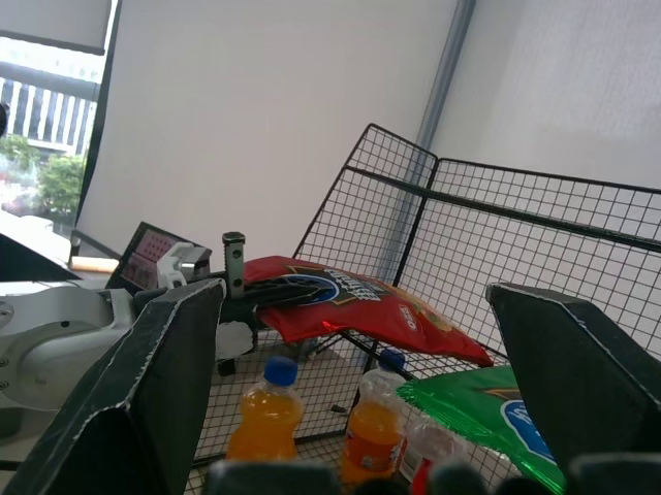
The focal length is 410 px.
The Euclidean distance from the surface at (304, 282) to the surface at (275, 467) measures 246 millimetres.
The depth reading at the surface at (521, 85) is 766 millimetres.
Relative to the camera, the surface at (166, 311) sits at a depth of 75 millimetres.
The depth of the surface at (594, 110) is 667 millimetres.
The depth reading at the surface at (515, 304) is 91 millimetres.
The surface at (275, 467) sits 60 millimetres from the camera.
